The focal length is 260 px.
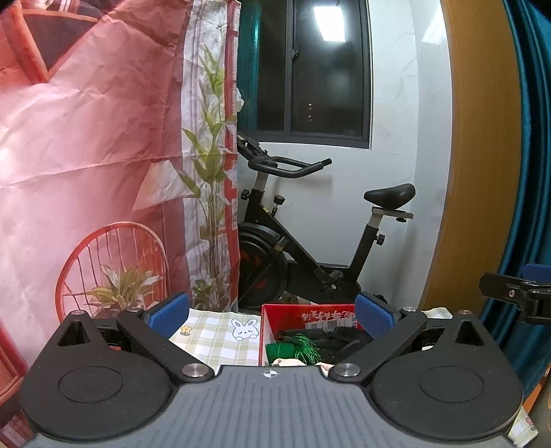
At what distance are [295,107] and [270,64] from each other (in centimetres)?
37.8

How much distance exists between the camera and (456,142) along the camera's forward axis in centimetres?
67.7

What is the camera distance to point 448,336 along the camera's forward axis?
66mm

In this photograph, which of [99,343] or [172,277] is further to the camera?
[172,277]

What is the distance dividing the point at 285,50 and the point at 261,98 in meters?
0.382

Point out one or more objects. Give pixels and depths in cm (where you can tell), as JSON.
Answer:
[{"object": "red cardboard box", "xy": [310, 312], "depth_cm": 58.1}, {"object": "teal curtain", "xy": [530, 138]}, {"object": "black exercise bike", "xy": [298, 251], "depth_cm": 129.5}, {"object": "red printed backdrop", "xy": [86, 155], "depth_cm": 42.7}]

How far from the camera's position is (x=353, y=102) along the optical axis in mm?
1354

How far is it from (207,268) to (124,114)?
673mm

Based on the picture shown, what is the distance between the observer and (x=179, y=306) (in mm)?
123

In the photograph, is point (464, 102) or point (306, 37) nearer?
point (464, 102)

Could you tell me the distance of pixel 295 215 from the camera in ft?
5.020

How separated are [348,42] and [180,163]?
1330 mm

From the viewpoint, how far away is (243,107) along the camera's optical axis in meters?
1.590

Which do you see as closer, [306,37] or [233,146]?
[233,146]

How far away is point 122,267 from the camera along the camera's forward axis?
578 millimetres

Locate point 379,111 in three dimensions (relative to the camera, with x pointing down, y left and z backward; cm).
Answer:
(-67.6, -59.6, -122.4)

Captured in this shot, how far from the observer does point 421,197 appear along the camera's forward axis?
1152 mm

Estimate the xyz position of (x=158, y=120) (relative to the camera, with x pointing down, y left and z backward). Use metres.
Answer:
(-0.315, 0.317, -0.623)
